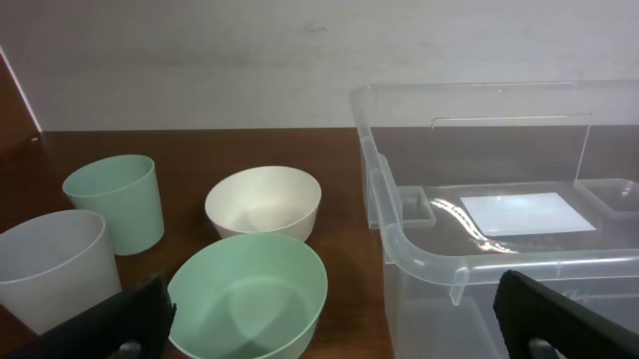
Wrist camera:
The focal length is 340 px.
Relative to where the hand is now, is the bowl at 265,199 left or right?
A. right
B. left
B
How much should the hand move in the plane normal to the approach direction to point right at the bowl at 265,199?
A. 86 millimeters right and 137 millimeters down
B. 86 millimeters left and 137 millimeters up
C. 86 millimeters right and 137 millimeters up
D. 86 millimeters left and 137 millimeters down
D
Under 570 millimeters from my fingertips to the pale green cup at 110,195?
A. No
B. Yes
B
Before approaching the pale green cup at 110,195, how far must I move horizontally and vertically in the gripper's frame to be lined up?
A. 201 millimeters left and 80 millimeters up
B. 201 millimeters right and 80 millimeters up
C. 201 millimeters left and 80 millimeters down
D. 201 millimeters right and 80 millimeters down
C
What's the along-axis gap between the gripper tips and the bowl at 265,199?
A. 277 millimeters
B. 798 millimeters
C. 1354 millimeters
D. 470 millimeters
A
